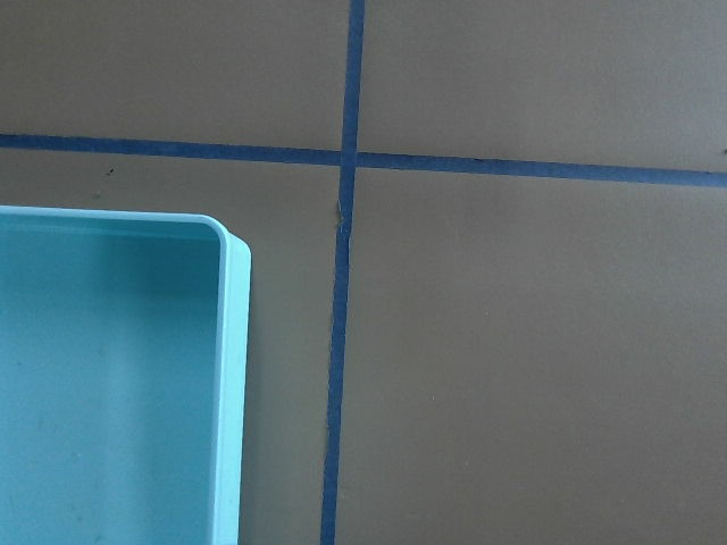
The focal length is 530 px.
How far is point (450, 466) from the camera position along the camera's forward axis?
0.37m

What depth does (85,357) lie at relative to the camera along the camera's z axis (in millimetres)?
361

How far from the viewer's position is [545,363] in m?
0.37

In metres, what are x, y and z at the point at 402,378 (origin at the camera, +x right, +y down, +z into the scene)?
(0.027, 0.076, 0.369)

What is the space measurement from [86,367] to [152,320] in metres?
0.06

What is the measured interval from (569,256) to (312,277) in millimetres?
180

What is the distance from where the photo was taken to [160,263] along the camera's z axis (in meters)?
0.36

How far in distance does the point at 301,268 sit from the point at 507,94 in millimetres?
187

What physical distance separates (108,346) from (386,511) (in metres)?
0.23

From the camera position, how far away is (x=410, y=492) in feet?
1.22

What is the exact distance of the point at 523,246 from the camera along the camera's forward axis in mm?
368

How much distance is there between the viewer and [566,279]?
0.37m

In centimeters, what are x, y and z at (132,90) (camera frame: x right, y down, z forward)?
(-16.0, -12.4, 36.1)

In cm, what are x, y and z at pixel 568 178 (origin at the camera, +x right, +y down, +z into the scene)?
(14.2, -6.4, 36.7)

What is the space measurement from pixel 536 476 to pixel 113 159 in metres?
0.37

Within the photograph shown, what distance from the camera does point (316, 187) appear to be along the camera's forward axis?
14.34 inches

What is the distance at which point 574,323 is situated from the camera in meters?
0.37

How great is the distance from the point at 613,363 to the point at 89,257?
0.37 m
